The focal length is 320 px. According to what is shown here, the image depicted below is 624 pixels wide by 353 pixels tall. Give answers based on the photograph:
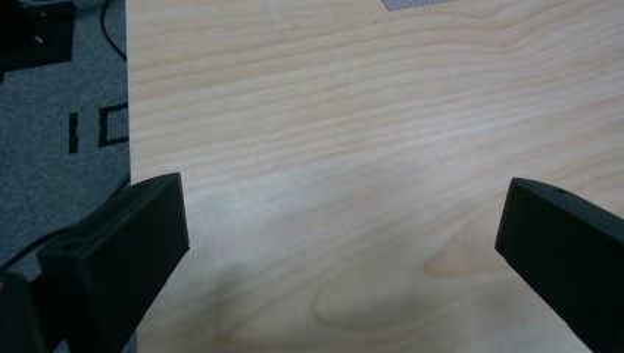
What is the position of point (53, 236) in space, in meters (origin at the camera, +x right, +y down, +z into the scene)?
(-0.583, 0.134, 0.714)

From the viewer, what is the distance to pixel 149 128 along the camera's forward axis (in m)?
0.144

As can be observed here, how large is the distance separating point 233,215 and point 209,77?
0.251 feet

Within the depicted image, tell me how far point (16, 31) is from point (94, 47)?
22.8 cm

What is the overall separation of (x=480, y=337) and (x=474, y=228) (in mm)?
39

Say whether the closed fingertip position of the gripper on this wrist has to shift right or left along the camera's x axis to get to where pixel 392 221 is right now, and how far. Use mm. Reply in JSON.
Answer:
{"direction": "right", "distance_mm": 22}

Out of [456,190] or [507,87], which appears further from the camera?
[507,87]

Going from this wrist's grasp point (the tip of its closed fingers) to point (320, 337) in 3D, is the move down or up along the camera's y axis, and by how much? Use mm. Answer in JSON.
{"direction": "down", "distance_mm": 45}

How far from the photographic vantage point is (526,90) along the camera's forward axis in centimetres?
15.9

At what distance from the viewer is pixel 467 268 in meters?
0.116

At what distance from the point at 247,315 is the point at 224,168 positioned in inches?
2.33

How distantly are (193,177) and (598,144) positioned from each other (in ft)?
0.590

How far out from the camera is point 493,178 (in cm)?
13.4

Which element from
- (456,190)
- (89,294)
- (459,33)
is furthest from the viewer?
(459,33)

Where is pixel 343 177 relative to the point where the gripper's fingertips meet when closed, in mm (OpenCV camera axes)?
(4, -7, 20)

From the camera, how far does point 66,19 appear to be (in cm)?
106.4

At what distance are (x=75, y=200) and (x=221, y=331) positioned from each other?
0.843m

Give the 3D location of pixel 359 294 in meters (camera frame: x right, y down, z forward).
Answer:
(0.017, 0.041, 0.111)

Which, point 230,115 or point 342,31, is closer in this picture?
point 230,115

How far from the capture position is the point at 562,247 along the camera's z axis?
2.79 inches

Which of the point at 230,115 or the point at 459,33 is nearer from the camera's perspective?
the point at 230,115

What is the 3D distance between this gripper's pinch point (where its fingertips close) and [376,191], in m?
0.024

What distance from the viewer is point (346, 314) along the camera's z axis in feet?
0.355

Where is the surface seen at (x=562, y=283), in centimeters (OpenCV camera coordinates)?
(5.7, 2.4, 7.2)

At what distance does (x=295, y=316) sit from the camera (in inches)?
4.23

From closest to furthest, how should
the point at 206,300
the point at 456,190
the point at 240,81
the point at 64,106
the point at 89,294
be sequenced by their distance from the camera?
the point at 89,294
the point at 206,300
the point at 456,190
the point at 240,81
the point at 64,106

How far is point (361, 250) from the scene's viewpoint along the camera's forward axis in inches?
4.67
